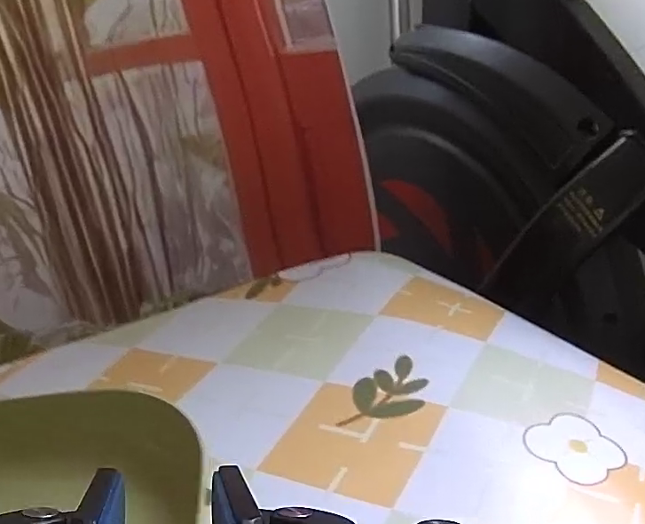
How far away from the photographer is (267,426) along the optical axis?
0.880 ft

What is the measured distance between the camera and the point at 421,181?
63.3 centimetres

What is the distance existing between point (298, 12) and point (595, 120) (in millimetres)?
231

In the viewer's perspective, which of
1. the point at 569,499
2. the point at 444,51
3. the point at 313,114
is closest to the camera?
the point at 569,499

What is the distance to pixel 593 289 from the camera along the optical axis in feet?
1.570

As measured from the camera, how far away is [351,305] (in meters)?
0.345

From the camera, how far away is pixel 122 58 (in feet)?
1.432

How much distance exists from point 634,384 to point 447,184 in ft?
1.101

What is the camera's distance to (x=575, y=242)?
1.509 ft

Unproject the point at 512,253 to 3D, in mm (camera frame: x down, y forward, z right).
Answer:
(-9, 510, 151)

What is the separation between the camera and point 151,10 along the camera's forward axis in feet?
1.419

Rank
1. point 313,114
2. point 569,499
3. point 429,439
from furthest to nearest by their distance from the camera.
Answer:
point 313,114, point 429,439, point 569,499

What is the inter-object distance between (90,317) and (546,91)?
39.1 cm

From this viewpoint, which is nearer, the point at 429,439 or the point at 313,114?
the point at 429,439

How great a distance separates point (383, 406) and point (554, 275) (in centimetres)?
26.8

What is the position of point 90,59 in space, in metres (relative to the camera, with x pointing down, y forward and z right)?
(-0.144, 0.428, -0.155)

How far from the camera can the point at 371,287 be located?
1.183ft

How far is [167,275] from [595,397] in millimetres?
343

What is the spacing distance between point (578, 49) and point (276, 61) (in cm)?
22.4

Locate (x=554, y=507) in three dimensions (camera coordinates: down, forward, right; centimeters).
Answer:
(8.2, 21.4, 8.6)

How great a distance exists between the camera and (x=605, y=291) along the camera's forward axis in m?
0.478

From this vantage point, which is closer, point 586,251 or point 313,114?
point 586,251

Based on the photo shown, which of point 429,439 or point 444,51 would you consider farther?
point 444,51
